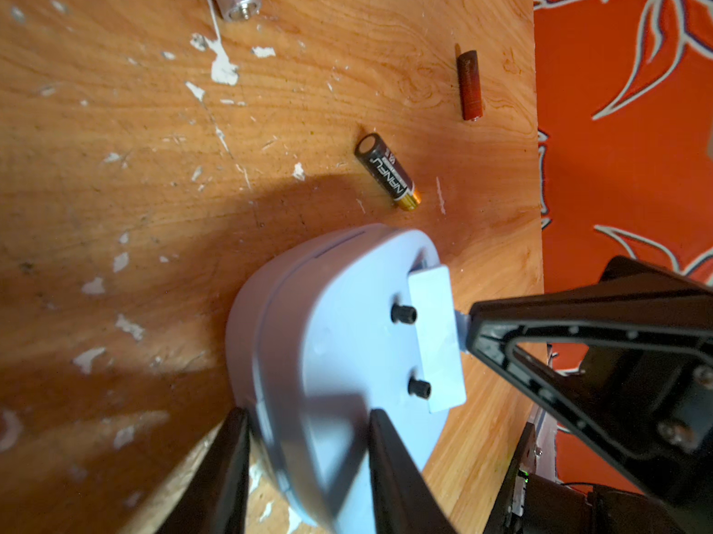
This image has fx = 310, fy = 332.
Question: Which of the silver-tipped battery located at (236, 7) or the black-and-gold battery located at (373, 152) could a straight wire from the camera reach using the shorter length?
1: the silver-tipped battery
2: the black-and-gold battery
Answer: 1

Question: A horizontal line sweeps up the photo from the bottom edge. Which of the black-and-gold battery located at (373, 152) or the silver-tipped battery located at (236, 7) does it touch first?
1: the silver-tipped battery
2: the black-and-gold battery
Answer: 2

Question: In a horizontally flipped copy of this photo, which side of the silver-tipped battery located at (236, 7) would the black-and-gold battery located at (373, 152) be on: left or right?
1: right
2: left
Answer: 2

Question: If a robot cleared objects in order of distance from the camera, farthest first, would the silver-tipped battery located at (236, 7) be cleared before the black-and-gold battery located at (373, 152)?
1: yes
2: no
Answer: 2

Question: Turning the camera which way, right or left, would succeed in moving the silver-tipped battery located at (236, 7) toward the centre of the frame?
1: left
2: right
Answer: 1

